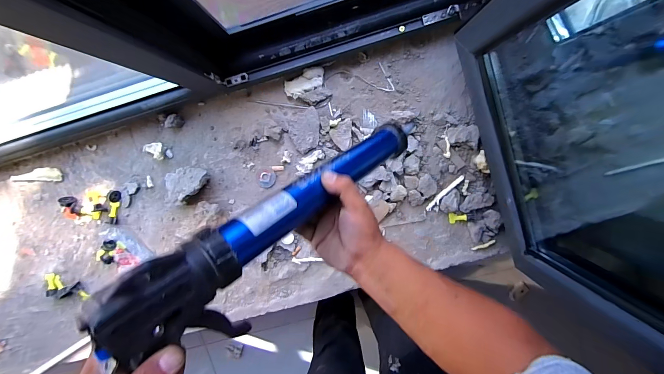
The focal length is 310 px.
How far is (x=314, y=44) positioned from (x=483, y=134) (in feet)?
1.34

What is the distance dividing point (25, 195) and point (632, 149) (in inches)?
60.79

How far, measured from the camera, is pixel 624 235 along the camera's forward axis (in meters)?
0.76

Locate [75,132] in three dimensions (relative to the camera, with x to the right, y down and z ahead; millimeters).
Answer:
(-618, -132, 746)

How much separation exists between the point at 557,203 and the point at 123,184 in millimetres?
1087

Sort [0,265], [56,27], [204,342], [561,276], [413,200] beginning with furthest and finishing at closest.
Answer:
[204,342]
[0,265]
[413,200]
[561,276]
[56,27]

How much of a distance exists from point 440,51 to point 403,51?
8.5cm

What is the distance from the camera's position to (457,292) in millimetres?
381

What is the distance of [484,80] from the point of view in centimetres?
59.0

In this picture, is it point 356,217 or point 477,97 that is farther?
point 477,97

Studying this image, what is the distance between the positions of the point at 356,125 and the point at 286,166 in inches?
7.83

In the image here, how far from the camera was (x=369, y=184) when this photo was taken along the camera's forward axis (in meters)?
0.75

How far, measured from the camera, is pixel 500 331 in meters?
0.37

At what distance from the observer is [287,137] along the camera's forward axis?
75.4cm

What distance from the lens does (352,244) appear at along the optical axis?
389 mm

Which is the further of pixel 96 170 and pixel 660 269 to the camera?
pixel 96 170

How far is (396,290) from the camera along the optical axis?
0.39 metres

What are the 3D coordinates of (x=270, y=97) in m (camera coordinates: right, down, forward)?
(-0.151, -0.220, 0.755)

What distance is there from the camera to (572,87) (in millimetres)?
679

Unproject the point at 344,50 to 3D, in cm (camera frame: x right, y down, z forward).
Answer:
(2.8, -30.6, 69.3)

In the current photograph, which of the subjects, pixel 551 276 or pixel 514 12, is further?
pixel 551 276

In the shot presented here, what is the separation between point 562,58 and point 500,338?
0.67 meters

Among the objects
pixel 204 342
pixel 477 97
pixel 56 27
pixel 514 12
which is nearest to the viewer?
pixel 56 27
